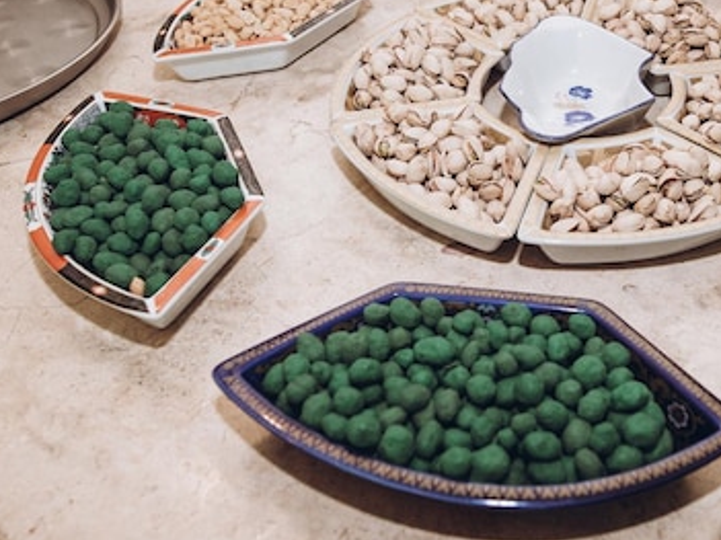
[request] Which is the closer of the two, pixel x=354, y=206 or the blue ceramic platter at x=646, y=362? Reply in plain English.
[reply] The blue ceramic platter at x=646, y=362 is nearer.
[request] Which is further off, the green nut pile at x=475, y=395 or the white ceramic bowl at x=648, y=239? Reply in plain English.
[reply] The white ceramic bowl is farther.
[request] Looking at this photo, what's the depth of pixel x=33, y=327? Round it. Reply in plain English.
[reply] It's about 0.64 meters away.
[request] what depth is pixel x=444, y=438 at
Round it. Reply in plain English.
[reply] That's 0.53 meters.
